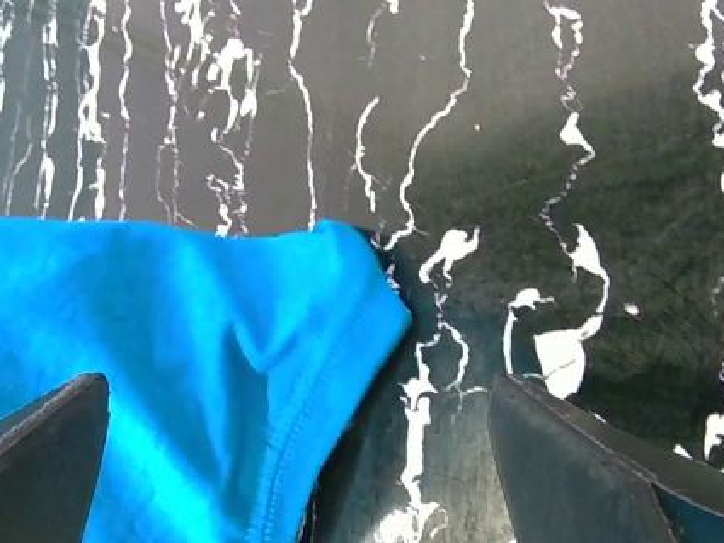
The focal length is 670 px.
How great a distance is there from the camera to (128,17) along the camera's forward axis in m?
0.363

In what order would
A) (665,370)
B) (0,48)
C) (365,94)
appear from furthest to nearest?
(0,48), (365,94), (665,370)

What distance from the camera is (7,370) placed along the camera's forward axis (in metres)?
0.182

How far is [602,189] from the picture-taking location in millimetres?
182

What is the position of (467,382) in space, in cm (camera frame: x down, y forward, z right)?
(3.3, 20.0, 3.1)

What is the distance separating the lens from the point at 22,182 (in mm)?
434

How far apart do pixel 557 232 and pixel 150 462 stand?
130 millimetres

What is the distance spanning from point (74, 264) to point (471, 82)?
0.135 m

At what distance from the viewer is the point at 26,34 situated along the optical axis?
1.509 feet

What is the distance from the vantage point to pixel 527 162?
19.7 centimetres

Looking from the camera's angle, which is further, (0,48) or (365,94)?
(0,48)

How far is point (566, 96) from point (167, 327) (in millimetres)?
132

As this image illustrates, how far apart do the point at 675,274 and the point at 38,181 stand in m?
0.384

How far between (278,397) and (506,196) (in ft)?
0.294

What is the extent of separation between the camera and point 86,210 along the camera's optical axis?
1.215 ft

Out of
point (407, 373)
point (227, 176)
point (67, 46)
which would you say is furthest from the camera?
point (67, 46)

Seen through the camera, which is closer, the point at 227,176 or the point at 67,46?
the point at 227,176

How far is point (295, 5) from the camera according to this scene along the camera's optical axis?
0.272 meters

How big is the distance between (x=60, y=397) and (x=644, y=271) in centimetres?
14.0

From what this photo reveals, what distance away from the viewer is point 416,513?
0.675 ft

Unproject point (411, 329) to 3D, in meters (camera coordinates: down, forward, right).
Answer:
(0.019, 0.216, 0.015)

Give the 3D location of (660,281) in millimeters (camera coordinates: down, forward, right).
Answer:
(3, 170, 73)

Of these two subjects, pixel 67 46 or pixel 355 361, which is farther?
pixel 67 46
